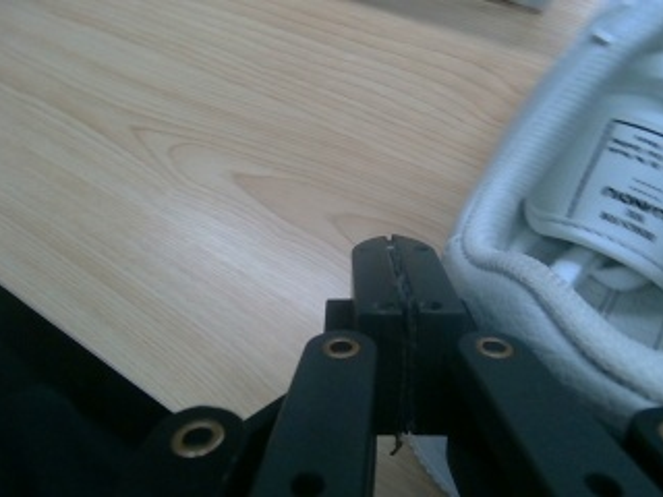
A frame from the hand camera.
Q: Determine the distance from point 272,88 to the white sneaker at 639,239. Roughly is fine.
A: 0.20 m
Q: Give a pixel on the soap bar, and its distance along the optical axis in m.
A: I'd need a view that shows the soap bar, and this one doesn't.
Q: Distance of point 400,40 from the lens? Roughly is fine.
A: 0.27 m
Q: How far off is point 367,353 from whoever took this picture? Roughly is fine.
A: 0.07 m
